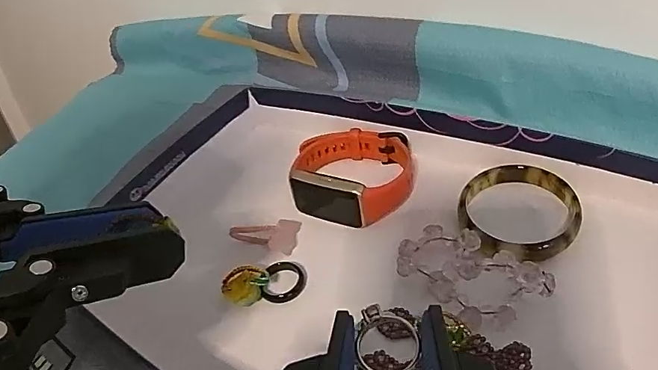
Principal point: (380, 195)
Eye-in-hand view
in camera coordinates (x right, y down, z forward), what is the position of the pink clip? use mm.
(-52, 12, 225)
Output the position of the orange smartwatch relative to the camera: x, y, z in mm, axes x right, y down, z forward.
(-27, -6, 223)
